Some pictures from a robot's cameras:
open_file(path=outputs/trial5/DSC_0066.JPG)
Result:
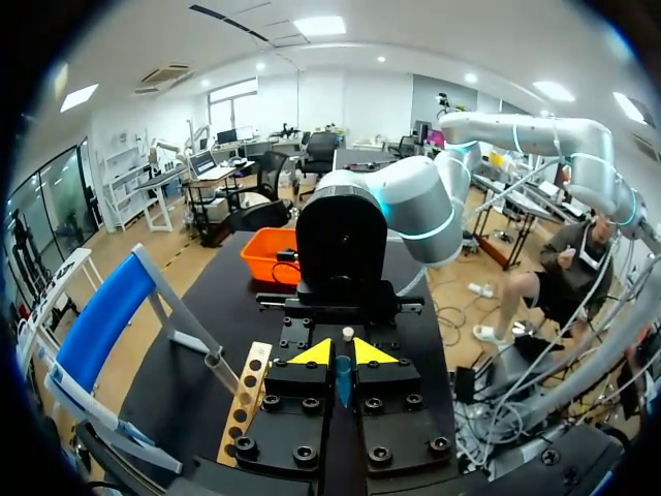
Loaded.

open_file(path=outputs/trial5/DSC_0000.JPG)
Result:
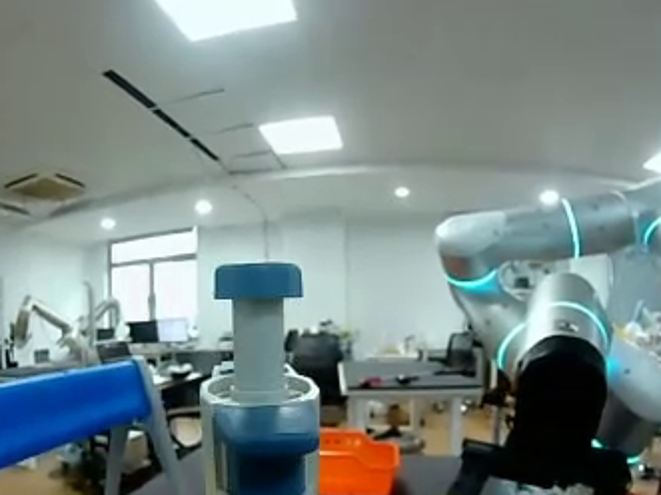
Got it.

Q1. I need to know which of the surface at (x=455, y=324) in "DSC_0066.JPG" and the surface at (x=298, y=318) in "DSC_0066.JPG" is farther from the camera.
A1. The surface at (x=455, y=324) in "DSC_0066.JPG".

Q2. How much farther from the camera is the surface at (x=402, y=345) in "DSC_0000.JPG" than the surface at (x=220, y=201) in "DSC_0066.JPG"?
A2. 196 cm.

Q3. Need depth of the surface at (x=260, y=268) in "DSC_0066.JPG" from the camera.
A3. About 55 cm.

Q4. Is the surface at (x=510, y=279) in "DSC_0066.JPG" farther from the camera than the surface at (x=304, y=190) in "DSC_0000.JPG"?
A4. No.

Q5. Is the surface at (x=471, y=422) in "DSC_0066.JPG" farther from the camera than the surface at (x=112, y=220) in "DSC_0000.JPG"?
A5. No.

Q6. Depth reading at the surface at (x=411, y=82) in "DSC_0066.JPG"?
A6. About 360 cm.

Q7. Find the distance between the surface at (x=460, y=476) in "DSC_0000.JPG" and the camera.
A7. About 26 cm.

